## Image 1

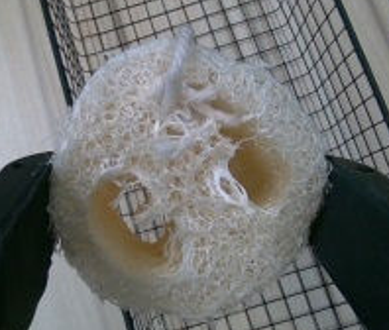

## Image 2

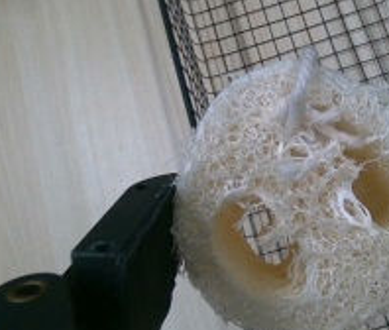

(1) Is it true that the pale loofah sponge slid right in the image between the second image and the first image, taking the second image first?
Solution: No.
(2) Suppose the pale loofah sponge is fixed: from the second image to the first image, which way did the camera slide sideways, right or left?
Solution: Right.
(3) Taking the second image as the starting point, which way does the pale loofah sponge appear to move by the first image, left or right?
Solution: Left.
